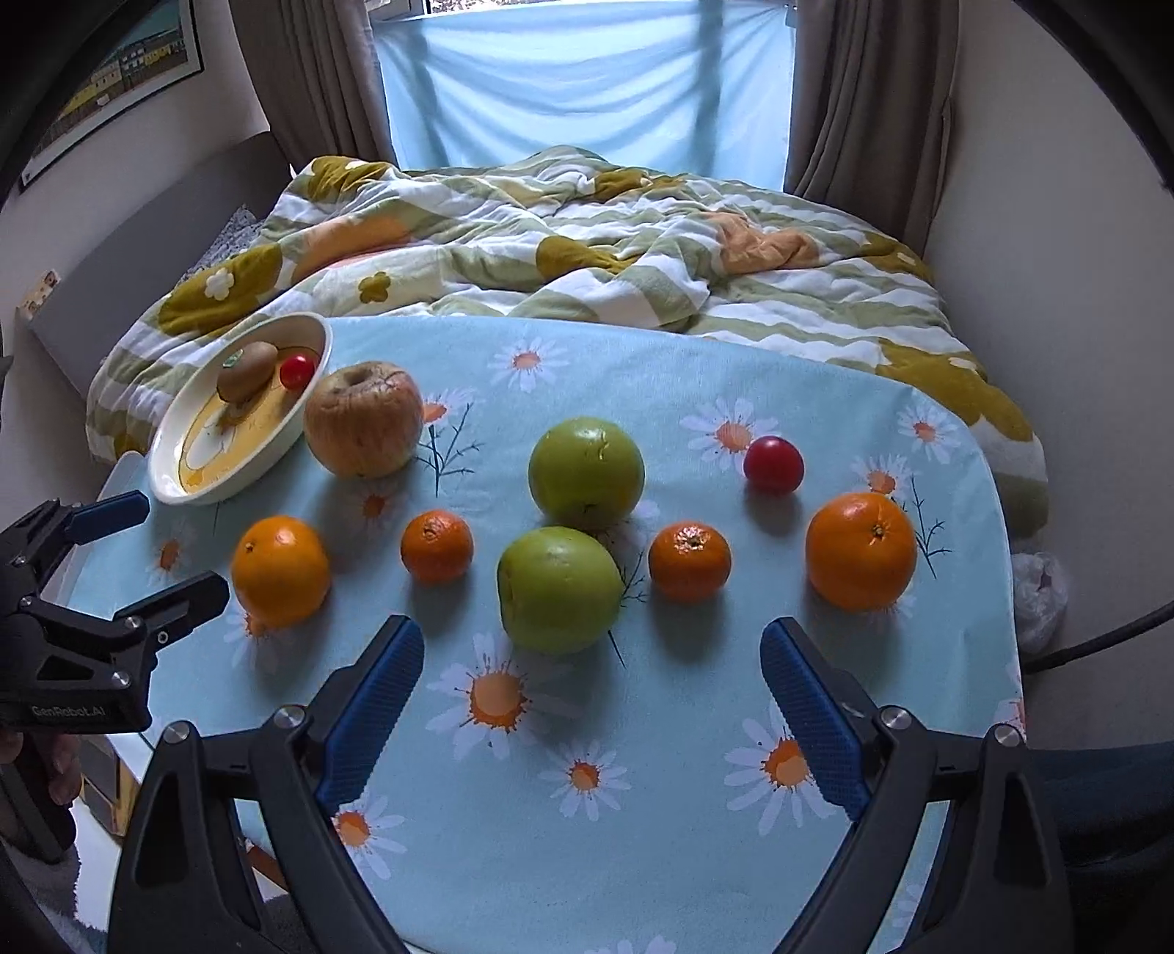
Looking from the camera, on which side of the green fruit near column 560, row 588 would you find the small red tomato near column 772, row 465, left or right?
Right.

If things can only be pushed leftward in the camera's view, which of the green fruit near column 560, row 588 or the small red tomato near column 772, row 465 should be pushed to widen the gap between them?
The green fruit.

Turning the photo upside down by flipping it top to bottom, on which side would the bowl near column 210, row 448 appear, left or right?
Left.

